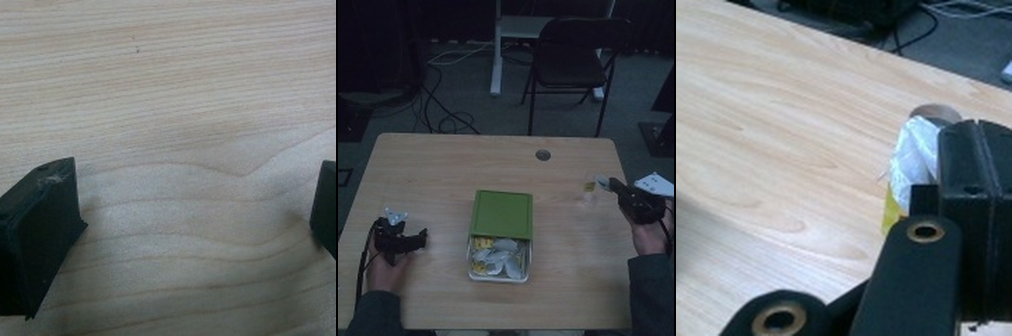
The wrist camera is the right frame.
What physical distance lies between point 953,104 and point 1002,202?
0.38 m

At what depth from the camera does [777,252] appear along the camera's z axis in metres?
0.32

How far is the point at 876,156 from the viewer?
1.270ft

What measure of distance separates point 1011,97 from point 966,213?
40.0 centimetres

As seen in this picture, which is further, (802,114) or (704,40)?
(704,40)

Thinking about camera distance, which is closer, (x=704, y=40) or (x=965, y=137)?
(x=965, y=137)

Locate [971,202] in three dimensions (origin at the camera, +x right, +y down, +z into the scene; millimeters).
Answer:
(23, 6, 79)

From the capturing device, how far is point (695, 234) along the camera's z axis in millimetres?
337

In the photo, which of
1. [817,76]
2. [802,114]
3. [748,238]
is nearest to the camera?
[748,238]

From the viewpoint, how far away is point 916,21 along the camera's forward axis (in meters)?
1.89

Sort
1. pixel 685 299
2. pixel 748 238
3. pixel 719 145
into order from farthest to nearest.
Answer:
1. pixel 719 145
2. pixel 748 238
3. pixel 685 299

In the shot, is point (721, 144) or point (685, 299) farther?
point (721, 144)

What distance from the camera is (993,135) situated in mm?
113

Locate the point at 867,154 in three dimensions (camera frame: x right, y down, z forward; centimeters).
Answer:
(2.2, -1.2, 39.1)

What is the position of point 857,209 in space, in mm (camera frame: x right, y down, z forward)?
(11, 30, 345)

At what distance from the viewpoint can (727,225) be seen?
34.1 centimetres

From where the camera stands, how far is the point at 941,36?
5.856ft

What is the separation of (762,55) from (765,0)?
1.44 meters

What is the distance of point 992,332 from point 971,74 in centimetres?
141.9

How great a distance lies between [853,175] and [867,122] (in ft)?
0.23

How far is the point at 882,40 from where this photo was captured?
5.748 ft

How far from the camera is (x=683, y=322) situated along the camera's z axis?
0.29 metres

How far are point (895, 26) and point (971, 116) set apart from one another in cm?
148.6
